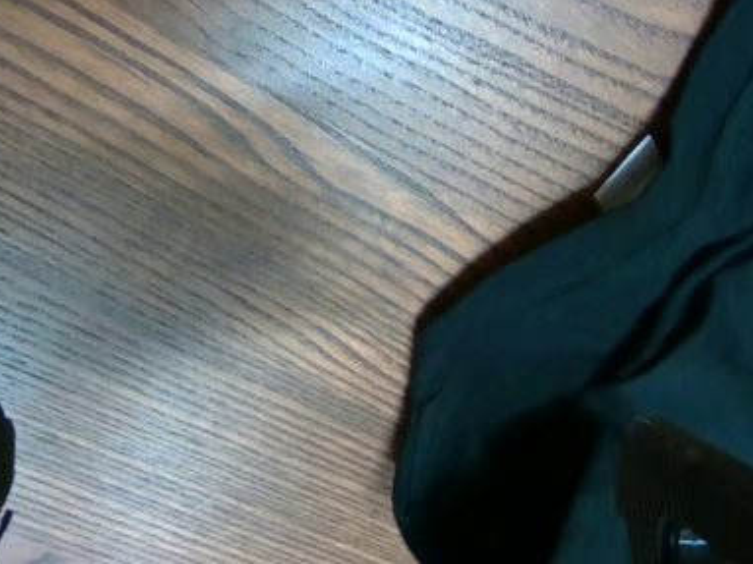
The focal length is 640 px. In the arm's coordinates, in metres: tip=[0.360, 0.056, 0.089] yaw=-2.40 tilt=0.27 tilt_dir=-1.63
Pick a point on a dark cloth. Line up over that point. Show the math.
Dark cloth: at (750, 250)
Going straight down, the gripper lands at: (253, 238)
Offset right in the picture ≈ 0.169 m
Offset up in the picture ≈ -0.011 m
Picture right, in the arm's axes = (cos(yaw), sin(yaw)) = (cos(-2.40), sin(-2.40)) = (-0.737, -0.675)
Picture up, in the arm's axes = (-sin(yaw), cos(yaw)) = (0.675, -0.737)
Move = offset right × picture right + offset up × picture up = 0.169 × (-0.737, -0.675) + (-0.011) × (0.675, -0.737) = (-0.132, -0.106) m
New position = tip + move = (0.360, 0.056) + (-0.132, -0.106) = (0.228, -0.050) m
Distance to move = √((-0.132)² + (-0.106)²) = 0.169 m
Lined up to begin with (within 0.02 m)? 0.169 ≥ 0.02, so no
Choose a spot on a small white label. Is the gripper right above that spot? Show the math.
Small white label: at (630, 171)
Going straight down, the gripper lands at: (253, 238)
Offset right in the picture ≈ 0.120 m
Offset up in the picture ≈ 0.017 m
Picture right, in the arm's axes = (cos(yaw), sin(yaw)) = (cos(-2.40), sin(-2.40)) = (-0.737, -0.675)
Picture up, in the arm's axes = (-sin(yaw), cos(yaw)) = (0.675, -0.737)
Move = offset right × picture right + offset up × picture up = 0.120 × (-0.737, -0.675) + 0.017 × (0.675, -0.737) = (-0.077, -0.094) m
New position = tip + move = (0.360, 0.056) + (-0.077, -0.094) = (0.283, -0.038) m
Distance to move = √((-0.077)² + (-0.094)²) = 0.122 m
Lined up (within 0.02 m)? 0.122 ≥ 0.02, so no
